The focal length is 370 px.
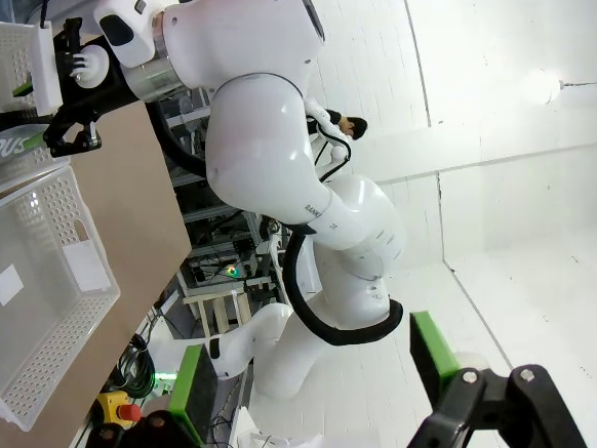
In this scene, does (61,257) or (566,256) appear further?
(566,256)

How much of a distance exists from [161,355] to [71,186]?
0.556 meters

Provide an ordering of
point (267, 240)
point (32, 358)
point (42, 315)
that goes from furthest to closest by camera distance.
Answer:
point (267, 240), point (42, 315), point (32, 358)

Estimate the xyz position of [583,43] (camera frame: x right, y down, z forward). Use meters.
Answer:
(3.509, -2.248, 3.223)

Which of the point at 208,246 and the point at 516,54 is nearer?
the point at 208,246

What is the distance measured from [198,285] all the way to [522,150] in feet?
12.925

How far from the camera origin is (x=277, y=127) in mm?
304

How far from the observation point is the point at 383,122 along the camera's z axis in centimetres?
407.5

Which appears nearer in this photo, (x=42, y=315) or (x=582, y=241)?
(x=42, y=315)

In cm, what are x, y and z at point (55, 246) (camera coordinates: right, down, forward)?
(-36.7, 3.3, 48.0)

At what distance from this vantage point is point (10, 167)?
0.402 m

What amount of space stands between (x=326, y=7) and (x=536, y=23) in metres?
2.510

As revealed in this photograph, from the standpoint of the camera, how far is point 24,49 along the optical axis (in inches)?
15.17

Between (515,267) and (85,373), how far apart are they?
456.3cm

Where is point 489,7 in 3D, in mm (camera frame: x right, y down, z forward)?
(2165, -2465, 3331)

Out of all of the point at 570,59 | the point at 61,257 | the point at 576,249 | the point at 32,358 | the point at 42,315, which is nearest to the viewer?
the point at 32,358

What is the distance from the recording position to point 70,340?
1.345 feet

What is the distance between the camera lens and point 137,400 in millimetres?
764

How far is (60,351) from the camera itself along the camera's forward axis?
15.44 inches

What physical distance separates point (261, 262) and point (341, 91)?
239.6 cm

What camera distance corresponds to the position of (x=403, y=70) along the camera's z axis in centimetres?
381.5

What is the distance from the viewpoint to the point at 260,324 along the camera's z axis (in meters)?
0.882

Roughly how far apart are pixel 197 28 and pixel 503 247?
5031 millimetres
